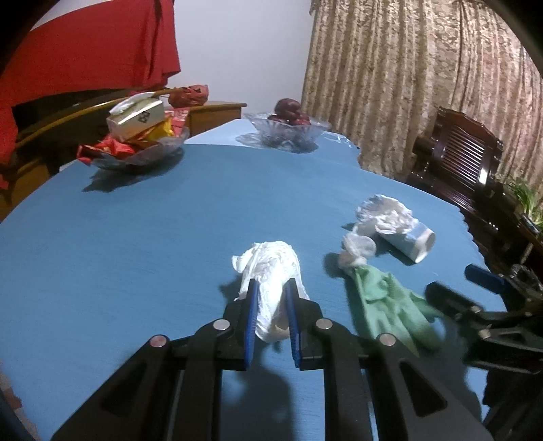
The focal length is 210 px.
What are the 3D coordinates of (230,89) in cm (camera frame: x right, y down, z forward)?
(-35.8, -122.2, 146.6)

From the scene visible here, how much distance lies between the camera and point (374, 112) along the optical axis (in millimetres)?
1685

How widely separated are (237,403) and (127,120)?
0.47 metres

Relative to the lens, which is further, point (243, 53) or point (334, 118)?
point (334, 118)

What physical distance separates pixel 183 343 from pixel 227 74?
190.6cm

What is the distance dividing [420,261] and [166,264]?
33.8cm

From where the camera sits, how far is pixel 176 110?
1.505 feet

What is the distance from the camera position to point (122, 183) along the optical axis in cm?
35.1

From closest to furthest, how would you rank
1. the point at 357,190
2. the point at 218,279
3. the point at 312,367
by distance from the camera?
the point at 312,367
the point at 218,279
the point at 357,190

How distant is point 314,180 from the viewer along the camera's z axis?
1.319ft

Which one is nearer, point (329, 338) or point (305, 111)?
point (329, 338)

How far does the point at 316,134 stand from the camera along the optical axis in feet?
1.83

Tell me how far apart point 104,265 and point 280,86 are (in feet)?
7.50

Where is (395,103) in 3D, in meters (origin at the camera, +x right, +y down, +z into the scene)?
(1.219, -1.251, 1.493)

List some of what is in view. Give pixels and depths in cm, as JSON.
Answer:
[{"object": "glove", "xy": [386, 298], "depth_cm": 17.9}, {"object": "crumpled white tissue", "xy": [268, 268], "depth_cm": 12.8}, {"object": "cup", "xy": [414, 240], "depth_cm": 22.4}, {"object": "blue tablecloth", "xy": [135, 237], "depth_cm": 23.3}]

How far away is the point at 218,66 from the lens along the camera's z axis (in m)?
1.25

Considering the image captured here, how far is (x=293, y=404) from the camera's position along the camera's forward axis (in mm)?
113

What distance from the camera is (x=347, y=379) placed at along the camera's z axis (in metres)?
0.05
